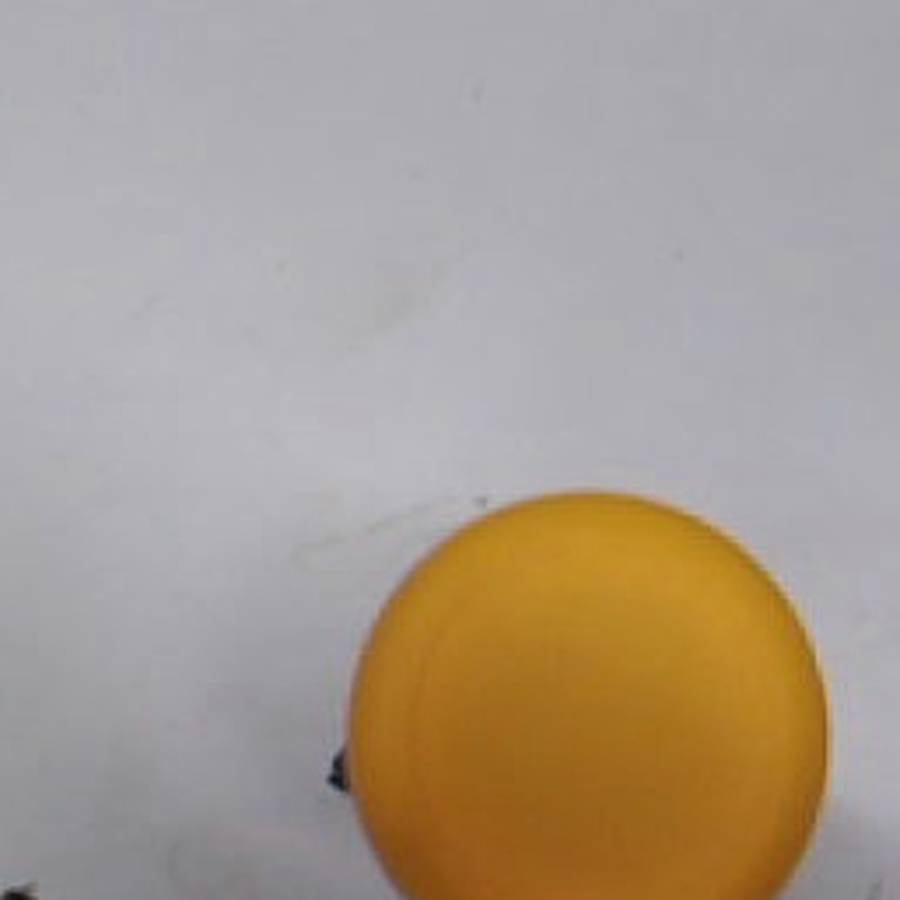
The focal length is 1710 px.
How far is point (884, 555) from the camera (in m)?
0.219
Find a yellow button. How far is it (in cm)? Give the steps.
Position in the image: (590, 737)
Opposite edges: (348, 740), (828, 740)
Size in the image = 828 - 348 = 480 px
Actual size ~ 3.8 cm
Depth = focal length * actual size / size in the image = 1710 * 3.8 / 480 = 13.5 cm
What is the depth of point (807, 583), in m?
0.217
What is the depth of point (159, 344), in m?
0.212
